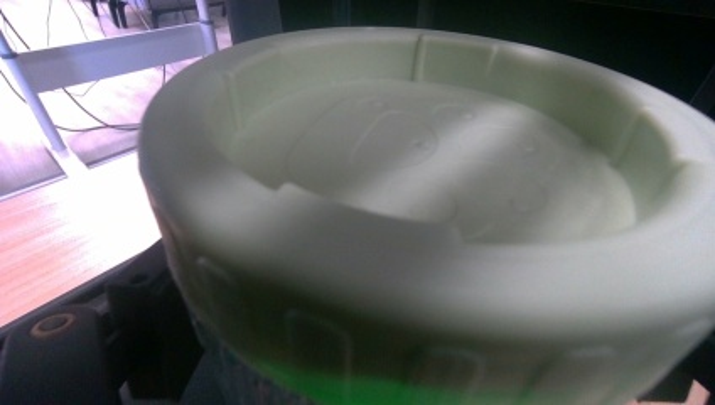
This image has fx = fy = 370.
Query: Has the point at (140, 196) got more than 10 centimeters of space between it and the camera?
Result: Yes
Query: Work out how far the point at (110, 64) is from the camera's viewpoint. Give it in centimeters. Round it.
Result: 148 centimeters
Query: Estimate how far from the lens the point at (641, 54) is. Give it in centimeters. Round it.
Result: 22 centimeters
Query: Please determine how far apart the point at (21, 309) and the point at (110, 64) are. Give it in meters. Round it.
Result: 1.65 meters
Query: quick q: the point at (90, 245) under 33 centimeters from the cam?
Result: Yes
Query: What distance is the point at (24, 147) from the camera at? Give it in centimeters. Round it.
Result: 158 centimeters
